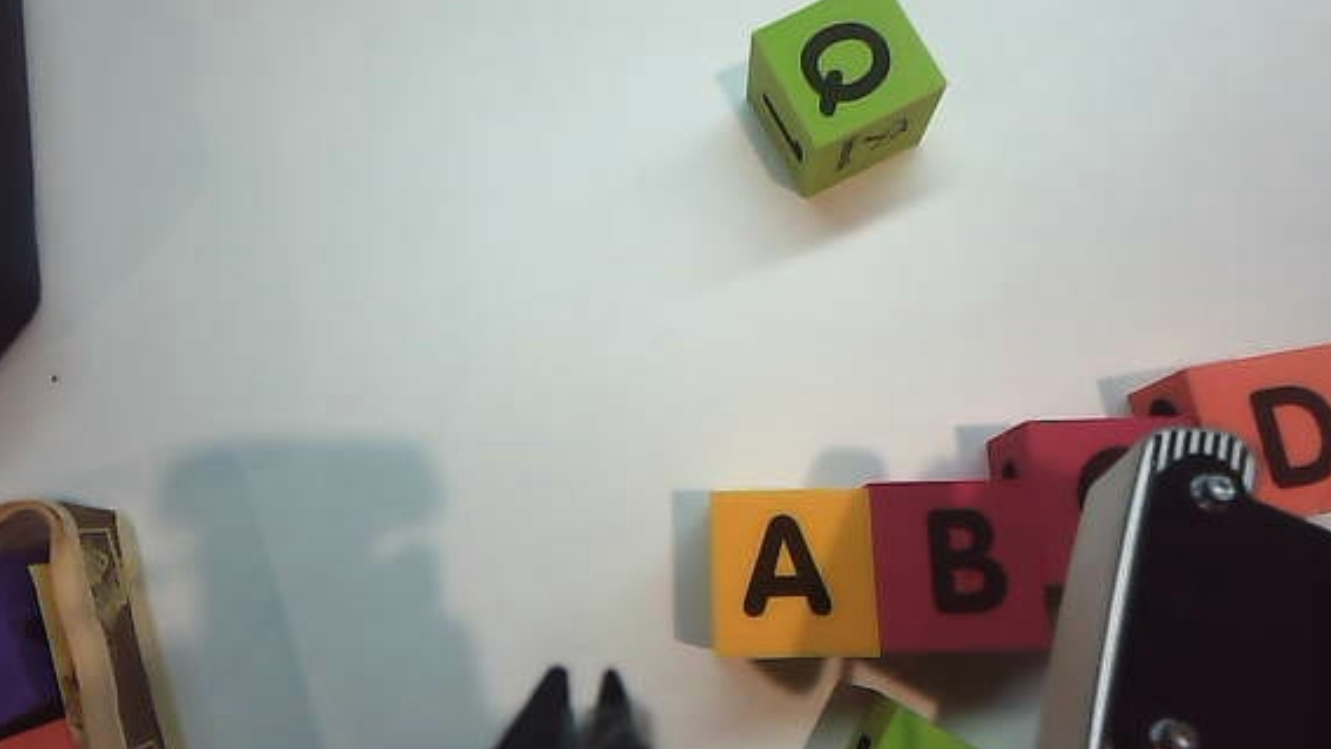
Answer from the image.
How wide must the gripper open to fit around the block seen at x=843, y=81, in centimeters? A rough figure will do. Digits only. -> 7
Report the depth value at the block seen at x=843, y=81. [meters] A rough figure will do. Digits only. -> 0.37
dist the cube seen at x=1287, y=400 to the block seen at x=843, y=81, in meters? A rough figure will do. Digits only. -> 0.17
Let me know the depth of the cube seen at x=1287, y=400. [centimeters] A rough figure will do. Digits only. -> 34
